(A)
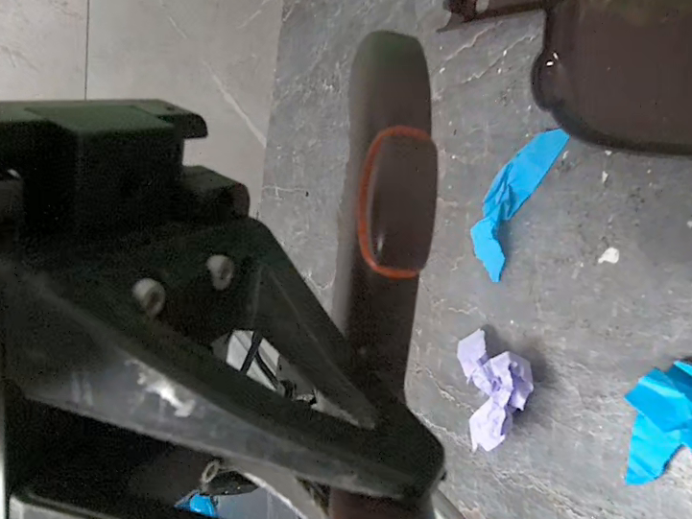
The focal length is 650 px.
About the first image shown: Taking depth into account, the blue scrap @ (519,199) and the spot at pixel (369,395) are 286 millimetres apart.
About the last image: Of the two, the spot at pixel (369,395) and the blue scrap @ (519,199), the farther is the blue scrap @ (519,199).
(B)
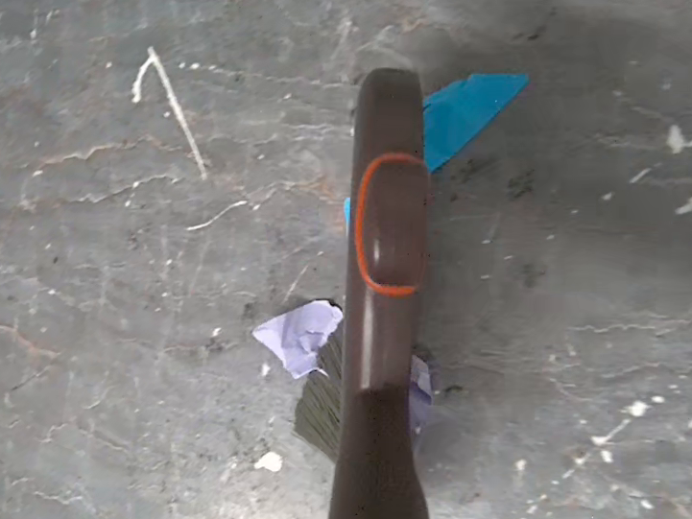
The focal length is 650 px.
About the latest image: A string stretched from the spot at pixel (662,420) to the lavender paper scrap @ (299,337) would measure 149 millimetres.
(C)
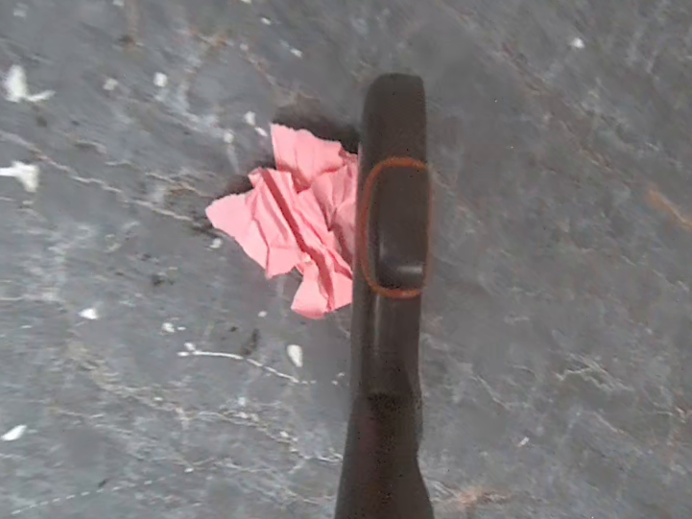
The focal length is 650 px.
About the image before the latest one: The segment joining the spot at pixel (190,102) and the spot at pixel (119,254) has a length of 78 millimetres.
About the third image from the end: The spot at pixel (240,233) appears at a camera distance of 153 millimetres.
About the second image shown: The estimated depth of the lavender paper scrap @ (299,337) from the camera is 282 millimetres.
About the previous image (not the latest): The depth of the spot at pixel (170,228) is 316 millimetres.
